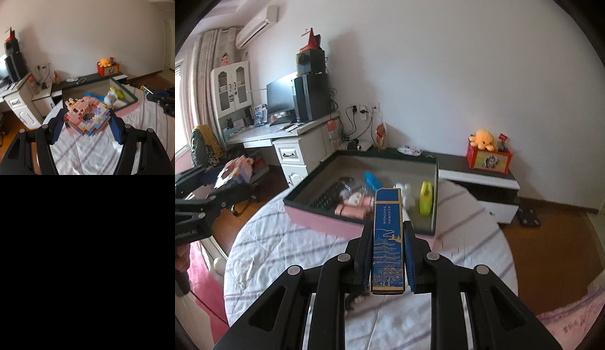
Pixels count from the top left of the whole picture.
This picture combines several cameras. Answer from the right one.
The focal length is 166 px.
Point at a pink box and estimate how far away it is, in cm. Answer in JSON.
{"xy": [347, 229], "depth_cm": 24.9}
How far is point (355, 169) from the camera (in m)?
0.452
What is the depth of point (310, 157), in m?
1.065
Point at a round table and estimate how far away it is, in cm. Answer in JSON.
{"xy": [471, 242], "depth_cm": 24.2}
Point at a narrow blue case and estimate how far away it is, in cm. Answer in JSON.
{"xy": [388, 240], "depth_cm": 9.6}
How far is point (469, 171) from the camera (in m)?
1.023
